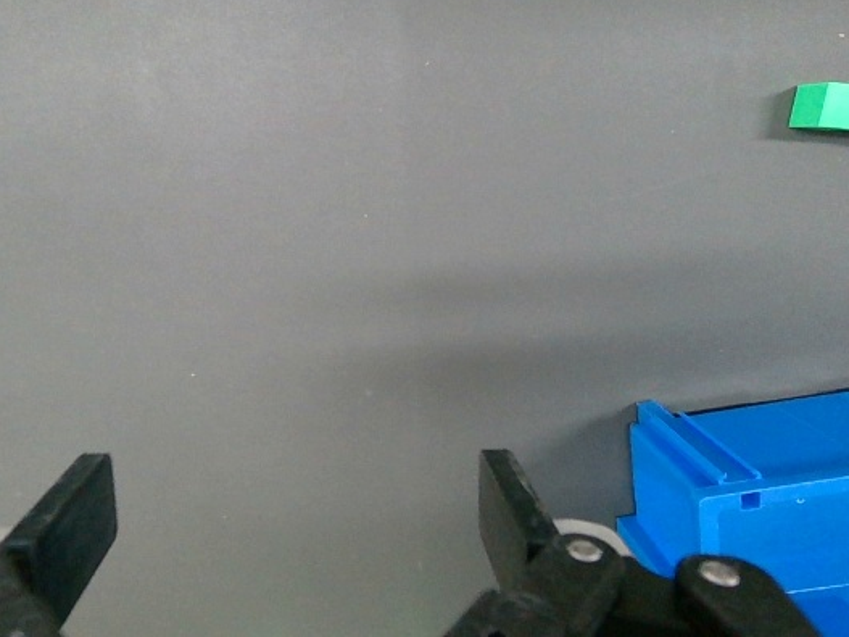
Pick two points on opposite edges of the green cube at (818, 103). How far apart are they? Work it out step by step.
Real span ≈ 3.9 cm
Endpoints: (818, 83), (818, 131)
Span in the image = 131 - 83 = 48 px
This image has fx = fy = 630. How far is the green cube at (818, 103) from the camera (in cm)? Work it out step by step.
Depth = focal length * real span / span in the image = 630 * 3.9 / 48 = 51.2 cm
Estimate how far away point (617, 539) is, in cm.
57.1
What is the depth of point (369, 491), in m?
0.59
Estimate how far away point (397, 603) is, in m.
0.61
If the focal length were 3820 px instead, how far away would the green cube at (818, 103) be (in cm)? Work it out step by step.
Depth = focal length * real span / span in the image = 3820 * 3.9 / 48 = 310.4 cm
